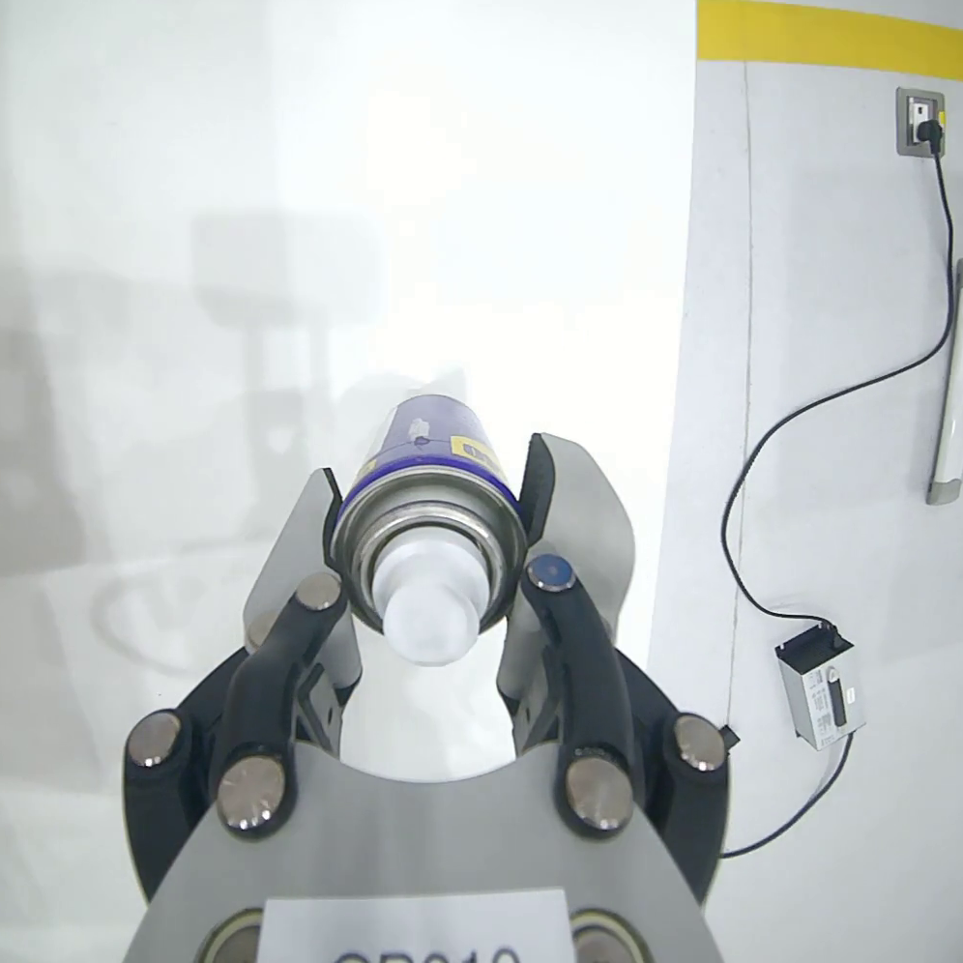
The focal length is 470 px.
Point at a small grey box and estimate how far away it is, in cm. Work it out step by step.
Pixel: (816, 683)
Opposite edges: (786, 695), (857, 677)
Size in the image = sqrt((857 - 786)**2 + (695 - 677)**2) = 73 px
Physical size ~ 15.2 cm
Depth = focal length * physical size / size in the image = 470 * 15.2 / 73 = 97.9 cm
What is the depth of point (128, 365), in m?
0.182
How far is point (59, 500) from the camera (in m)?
0.191
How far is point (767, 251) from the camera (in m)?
0.802
